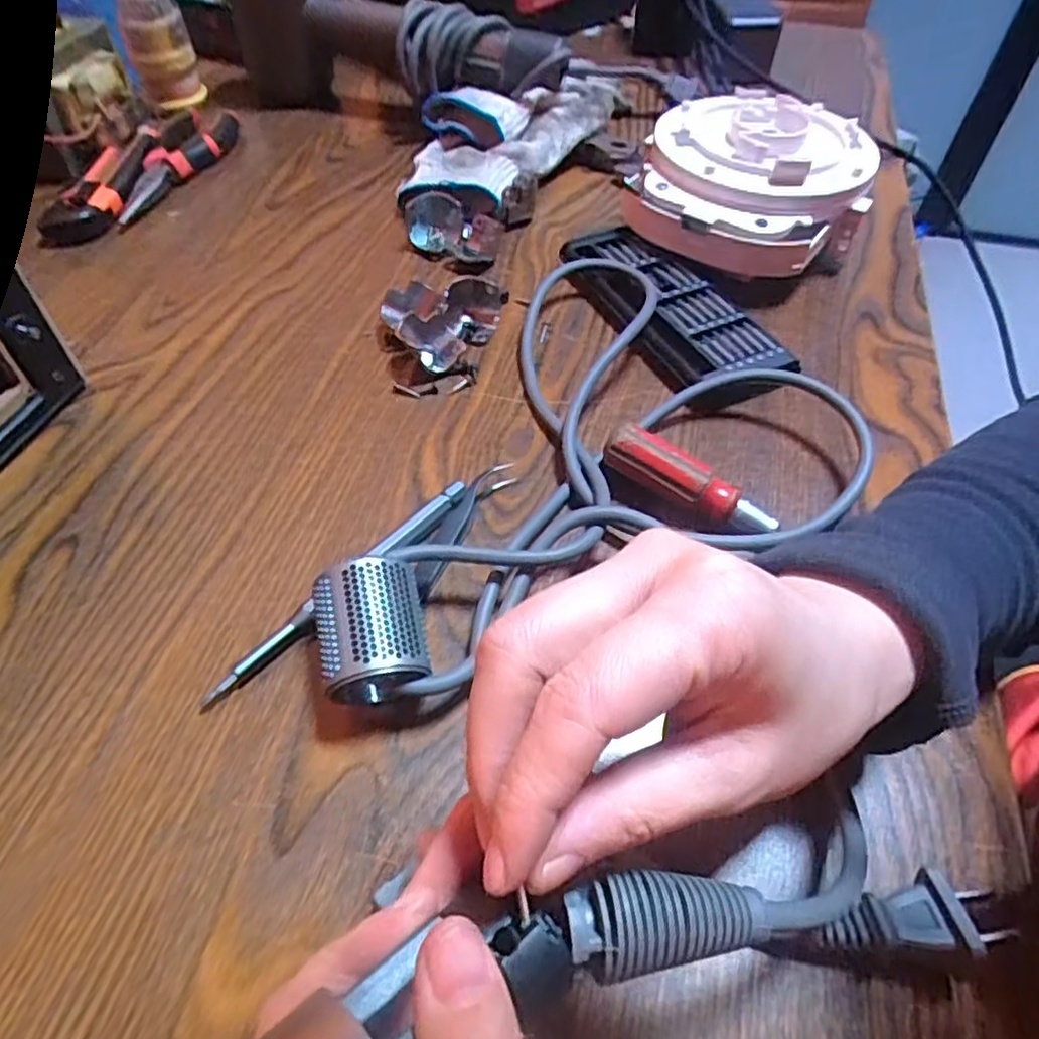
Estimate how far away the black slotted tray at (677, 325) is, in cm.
41.3
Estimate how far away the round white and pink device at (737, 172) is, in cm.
45.8
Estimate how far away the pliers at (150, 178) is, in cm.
50.2
